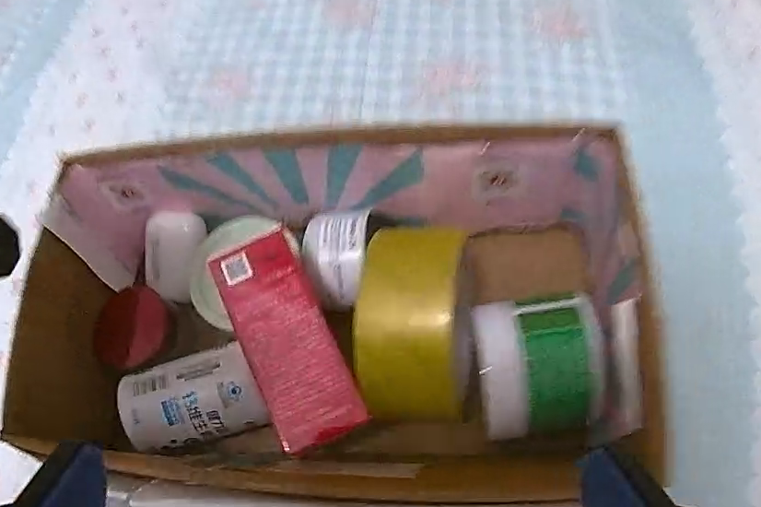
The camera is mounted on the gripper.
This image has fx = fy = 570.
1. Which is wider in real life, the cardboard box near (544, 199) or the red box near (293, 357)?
The cardboard box.
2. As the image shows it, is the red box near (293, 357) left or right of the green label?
Left.
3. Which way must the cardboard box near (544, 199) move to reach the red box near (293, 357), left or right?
Left.
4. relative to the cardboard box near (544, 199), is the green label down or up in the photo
Down.
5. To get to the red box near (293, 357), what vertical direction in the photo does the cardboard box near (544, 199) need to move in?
Down.
